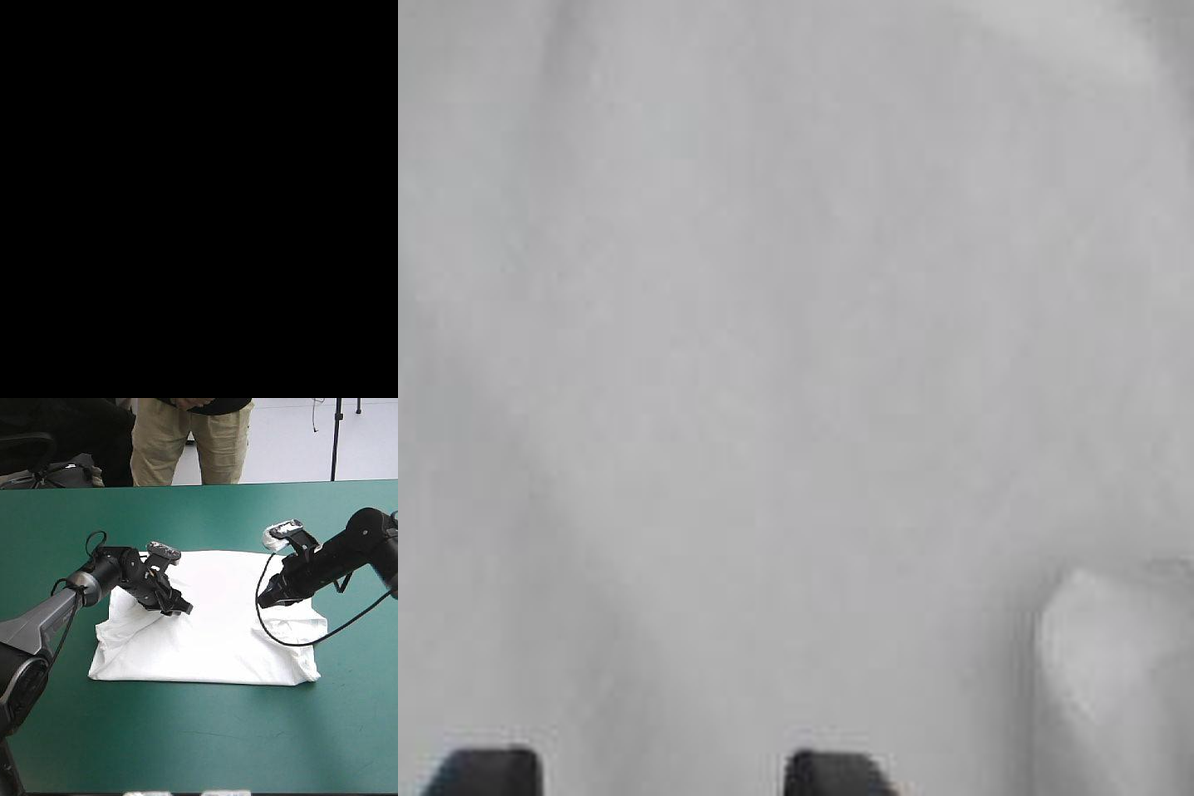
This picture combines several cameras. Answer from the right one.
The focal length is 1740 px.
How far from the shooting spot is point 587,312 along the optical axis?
11.18 inches

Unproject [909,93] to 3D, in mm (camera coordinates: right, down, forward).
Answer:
(17, -47, 272)

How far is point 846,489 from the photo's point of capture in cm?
26.7

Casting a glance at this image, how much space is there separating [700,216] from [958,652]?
0.080 metres

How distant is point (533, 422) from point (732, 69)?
0.066 meters

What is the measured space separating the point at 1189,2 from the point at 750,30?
0.067 metres

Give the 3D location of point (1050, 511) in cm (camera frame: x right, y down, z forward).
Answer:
(3.7, 1.6, 25.7)

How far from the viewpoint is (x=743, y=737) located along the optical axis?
26.6 centimetres

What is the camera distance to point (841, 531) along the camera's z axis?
266mm

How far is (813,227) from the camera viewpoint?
274 mm

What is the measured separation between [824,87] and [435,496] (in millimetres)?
93

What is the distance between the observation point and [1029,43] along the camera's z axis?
0.267 metres

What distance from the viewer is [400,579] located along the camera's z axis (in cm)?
28.8

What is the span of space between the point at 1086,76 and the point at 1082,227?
0.023 metres

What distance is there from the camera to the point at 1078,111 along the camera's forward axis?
26.4 centimetres

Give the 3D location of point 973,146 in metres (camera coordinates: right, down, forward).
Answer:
(0.026, -0.038, 0.268)

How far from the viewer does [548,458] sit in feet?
0.928

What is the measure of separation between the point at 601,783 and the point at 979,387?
0.085 meters
